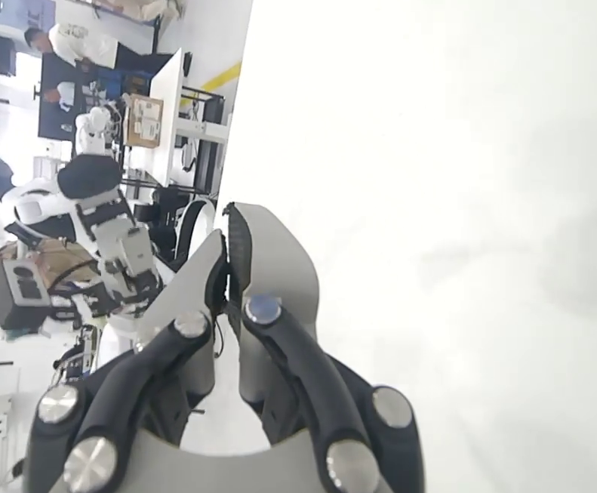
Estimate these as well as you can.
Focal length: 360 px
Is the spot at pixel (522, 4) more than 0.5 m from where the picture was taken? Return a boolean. False
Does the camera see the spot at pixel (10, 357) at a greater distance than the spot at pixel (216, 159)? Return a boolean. True
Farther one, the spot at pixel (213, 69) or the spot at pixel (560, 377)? The spot at pixel (213, 69)
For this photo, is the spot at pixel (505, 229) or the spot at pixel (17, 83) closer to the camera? The spot at pixel (505, 229)
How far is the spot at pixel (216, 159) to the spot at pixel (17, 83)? 4.15 m
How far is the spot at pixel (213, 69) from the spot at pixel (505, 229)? 2.89 m
